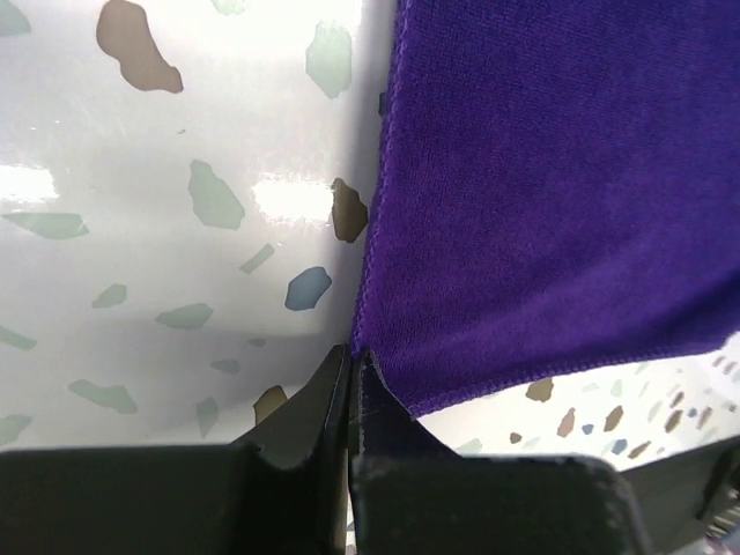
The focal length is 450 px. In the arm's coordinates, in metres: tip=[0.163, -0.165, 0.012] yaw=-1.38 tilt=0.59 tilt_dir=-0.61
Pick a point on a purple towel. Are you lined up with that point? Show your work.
Purple towel: at (544, 185)
Going straight down, the gripper lands at: (349, 351)
Gap right in the image ≈ 0.071 m
Gap up in the image ≈ 0.049 m
Image right, in the arm's axes = (cos(yaw), sin(yaw)) = (cos(-1.38), sin(-1.38)) = (0.190, -0.982)
Image up, in the arm's axes = (-sin(yaw), cos(yaw)) = (0.982, 0.190)
Move = gap right × image right + gap up × image up = 0.071 × (0.190, -0.982) + 0.049 × (0.982, 0.190) = (0.062, -0.060) m
Target = tip + move = (0.163, -0.165) + (0.062, -0.060) = (0.225, -0.225) m
Distance to move = √(0.062² + (-0.060)²) = 0.086 m
Lined up (within 0.02 m)? 0.086 ≥ 0.02, so no
